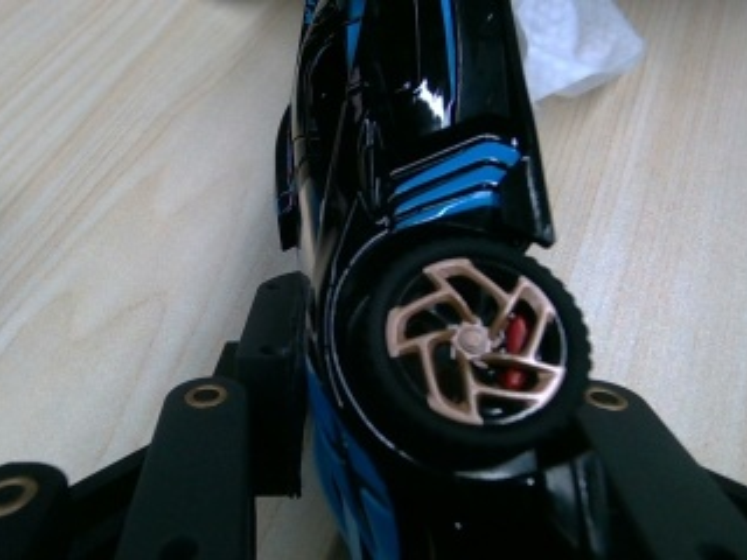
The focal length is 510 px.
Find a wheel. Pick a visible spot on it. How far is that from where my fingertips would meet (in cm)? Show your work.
Where the fingertips would meet: at (372, 313), depth ≈ 11.4 cm
Wheel: at (465, 379), depth ≈ 6.6 cm
Ahead = object depth − fingertip depth = 6.6 − 11.4 = -4.8 cm
Right of the fingertips ≈ 0.8 cm
Down from the fingertips ≈ 0.5 cm
Distance = √(ahead² + right² + down²) = √((-4.8)² + 0.8² + 0.5²) = 4.9 cm
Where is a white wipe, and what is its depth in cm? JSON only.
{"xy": [582, 40], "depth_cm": 14.5}
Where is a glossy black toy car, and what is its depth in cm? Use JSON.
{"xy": [451, 348], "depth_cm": 6.8}
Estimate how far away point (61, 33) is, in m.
0.167
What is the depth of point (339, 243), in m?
0.076
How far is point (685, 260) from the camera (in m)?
0.122
